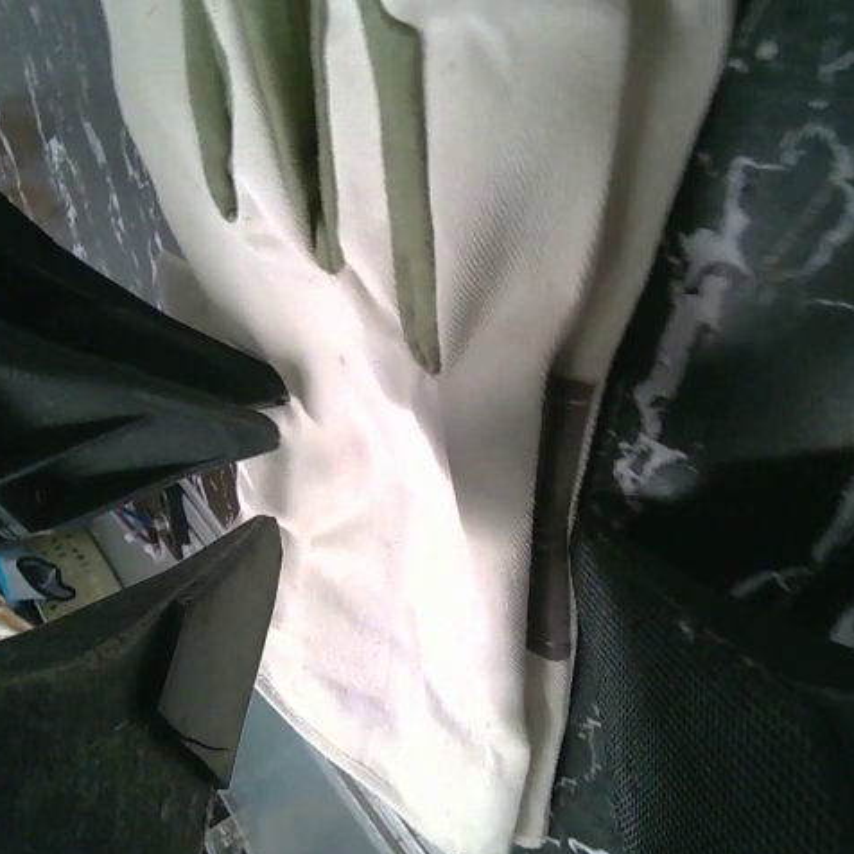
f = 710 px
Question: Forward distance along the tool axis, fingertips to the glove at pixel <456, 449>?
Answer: In the gripper's forward direction, the gap from the tips to the glove at pixel <456, 449> measures 0.7 centimetres.

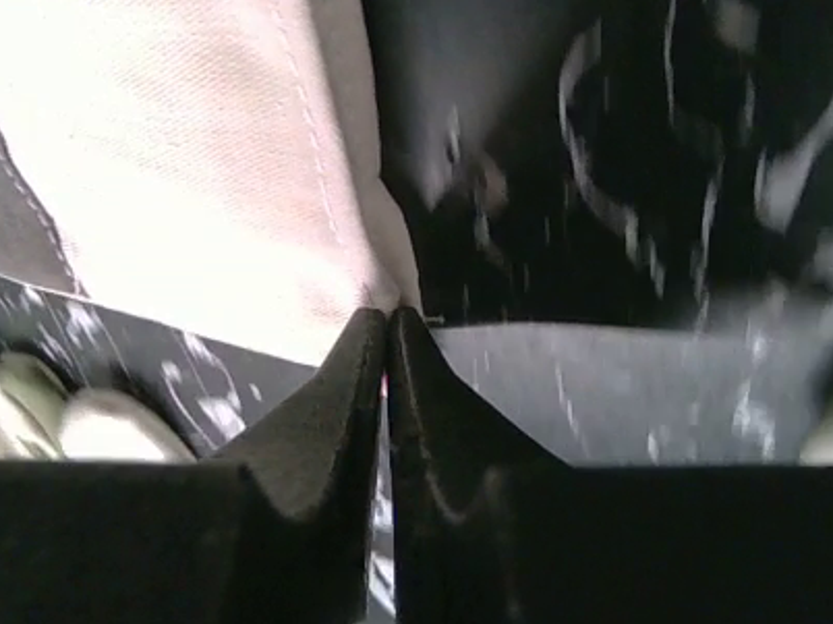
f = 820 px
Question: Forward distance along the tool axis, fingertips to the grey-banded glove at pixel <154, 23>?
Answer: In the gripper's forward direction, the gap from the tips to the grey-banded glove at pixel <154, 23> measures 2.8 centimetres.

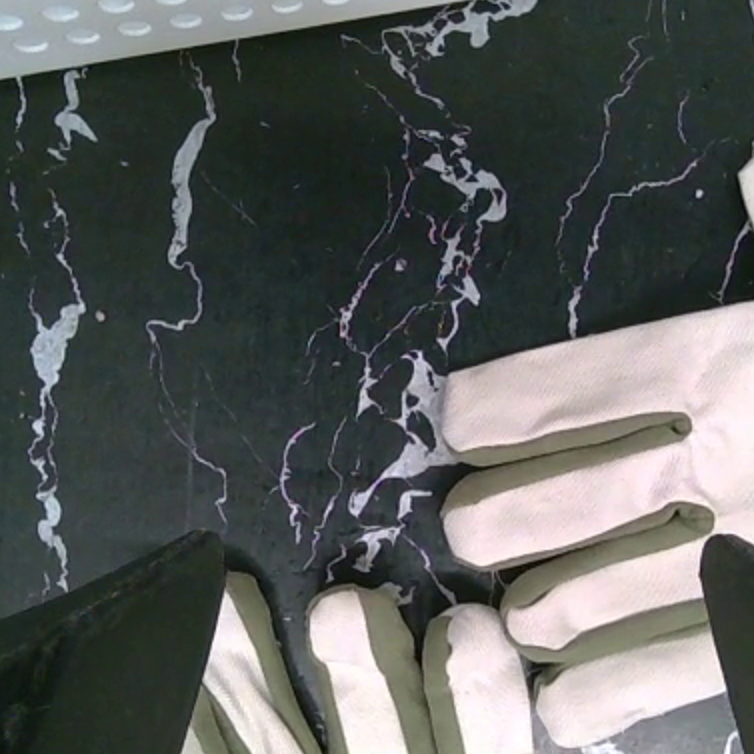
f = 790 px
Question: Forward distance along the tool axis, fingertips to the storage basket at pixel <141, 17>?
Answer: In the gripper's forward direction, the gap from the tips to the storage basket at pixel <141, 17> measures 15.2 centimetres.

